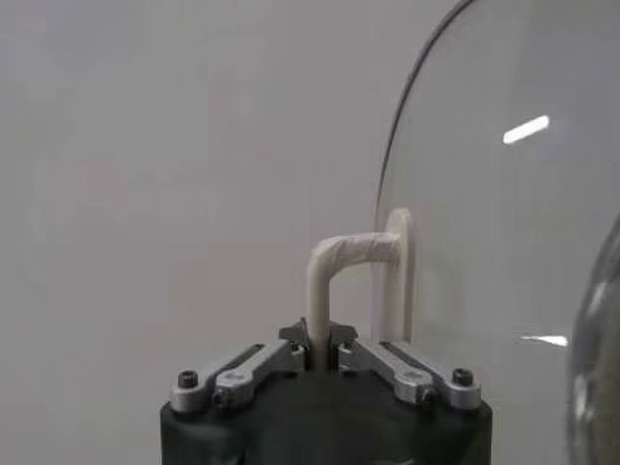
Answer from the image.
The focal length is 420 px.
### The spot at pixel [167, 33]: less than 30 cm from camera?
No

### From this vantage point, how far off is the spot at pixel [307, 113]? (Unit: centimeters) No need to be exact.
59 cm

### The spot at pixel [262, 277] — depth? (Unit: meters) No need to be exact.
0.54 m

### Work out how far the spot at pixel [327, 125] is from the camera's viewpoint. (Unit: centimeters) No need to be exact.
58 cm

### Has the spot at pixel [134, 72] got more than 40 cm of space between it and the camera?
Yes

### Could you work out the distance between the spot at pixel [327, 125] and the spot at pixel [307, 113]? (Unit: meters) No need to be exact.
0.03 m

